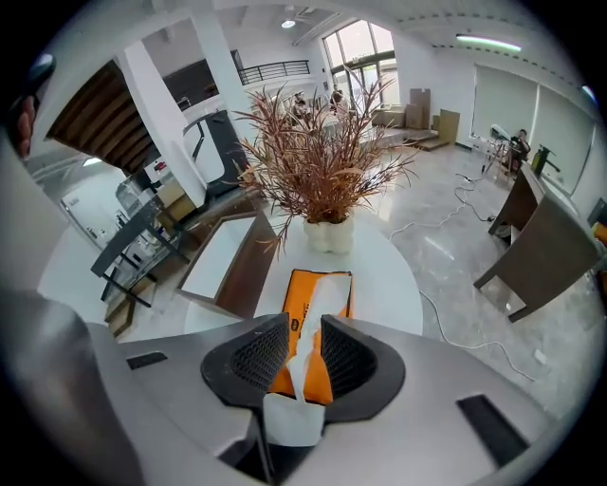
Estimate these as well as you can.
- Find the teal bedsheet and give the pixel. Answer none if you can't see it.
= none
- Point to the round white counter, then give the depth in millimeters. Answer none if you can't see it.
= x=389, y=276, 235 millimetres
